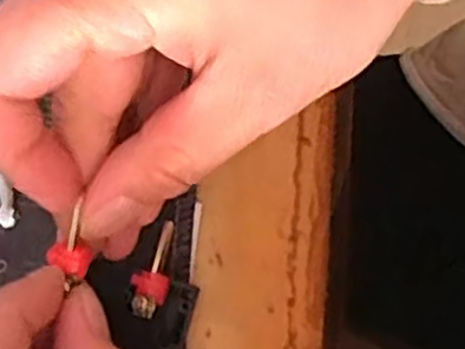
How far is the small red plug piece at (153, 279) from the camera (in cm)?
22.7
